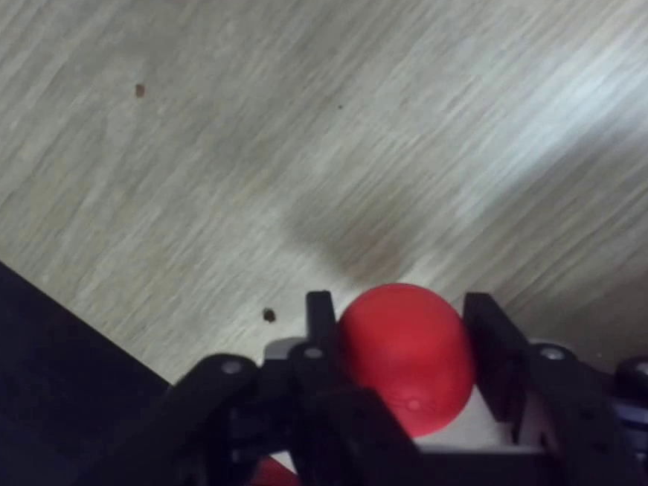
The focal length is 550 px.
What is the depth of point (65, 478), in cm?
111.0
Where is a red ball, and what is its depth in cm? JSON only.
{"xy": [408, 356], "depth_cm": 14.0}
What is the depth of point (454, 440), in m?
0.221
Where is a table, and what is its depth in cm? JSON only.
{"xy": [184, 178], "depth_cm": 18.4}
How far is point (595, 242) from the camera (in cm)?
18.7
